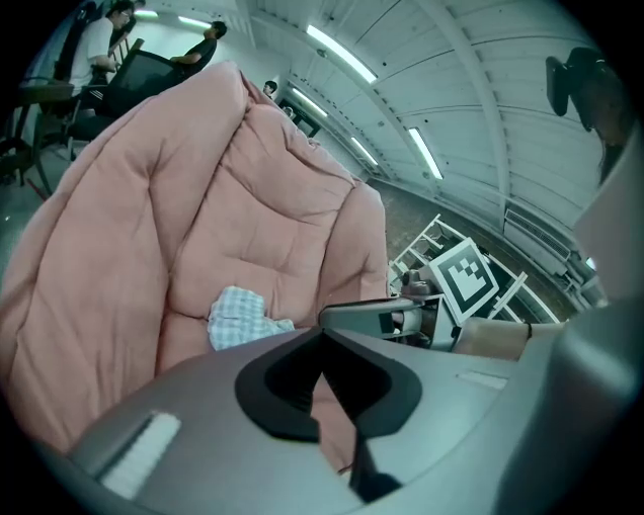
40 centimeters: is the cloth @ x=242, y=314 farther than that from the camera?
No.
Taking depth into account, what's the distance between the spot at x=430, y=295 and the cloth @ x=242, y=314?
Roughly 27.7 centimeters.
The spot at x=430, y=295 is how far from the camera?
Around 12.7 centimeters.
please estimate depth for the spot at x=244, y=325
23.4 centimeters, roughly.
